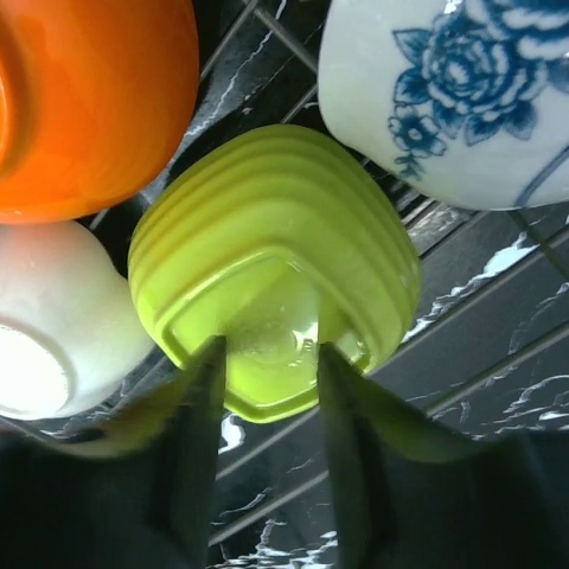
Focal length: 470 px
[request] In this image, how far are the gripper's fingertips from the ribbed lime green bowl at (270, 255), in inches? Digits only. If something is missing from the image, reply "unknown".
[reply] 1.3
